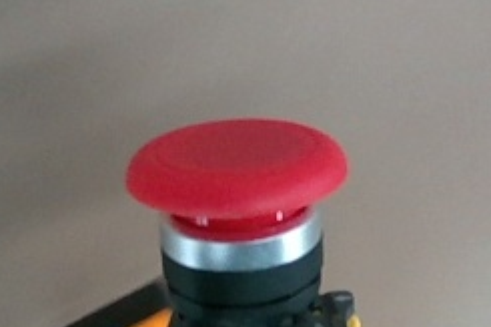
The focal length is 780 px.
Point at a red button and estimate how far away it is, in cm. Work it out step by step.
Position in the image: (233, 177)
Edges: (127, 178), (345, 178)
Apparent size = 345 - 127 = 218 px
Real size ~ 3.9 cm
Distance from the camera = focal length * real size / apparent size = 780 * 3.9 / 218 = 14.0 cm
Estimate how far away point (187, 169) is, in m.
0.137
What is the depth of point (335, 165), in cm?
14.3
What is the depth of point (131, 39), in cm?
37.0
